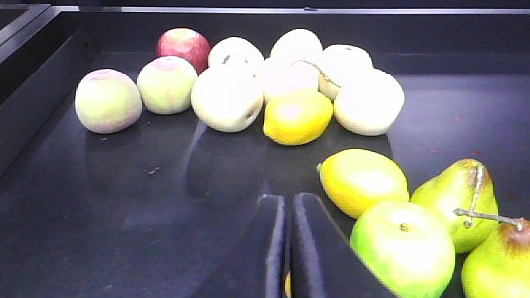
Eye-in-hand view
Relative to the lemon, does the green apple belong to the foreground or the background of the shot? Answer: The foreground
If the robot grabbed at the view's centre and missed the green apple, on which side of the green apple did that attempt land, left or right? Answer: Left
If the green apple slid into the lemon, which way would the lemon get knocked from the camera's view, left or right? Answer: Left
